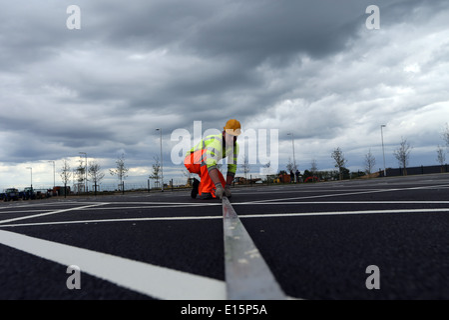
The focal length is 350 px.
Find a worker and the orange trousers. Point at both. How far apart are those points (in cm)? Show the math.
Worker: at (211, 160), depth ≈ 425.8 cm
Orange trousers: at (202, 172), depth ≈ 481.3 cm
Difference in the image plane ≈ 22.0 cm
Depth difference = 481.3 - 425.8 = 55.5 cm
Distance = √(difference in the image plane² + depth difference²) = √(22.0² + 55.5²) = 59.7 cm
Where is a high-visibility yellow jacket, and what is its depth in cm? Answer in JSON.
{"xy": [218, 152], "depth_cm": 445.0}
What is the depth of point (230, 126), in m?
4.445
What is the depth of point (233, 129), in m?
4.439
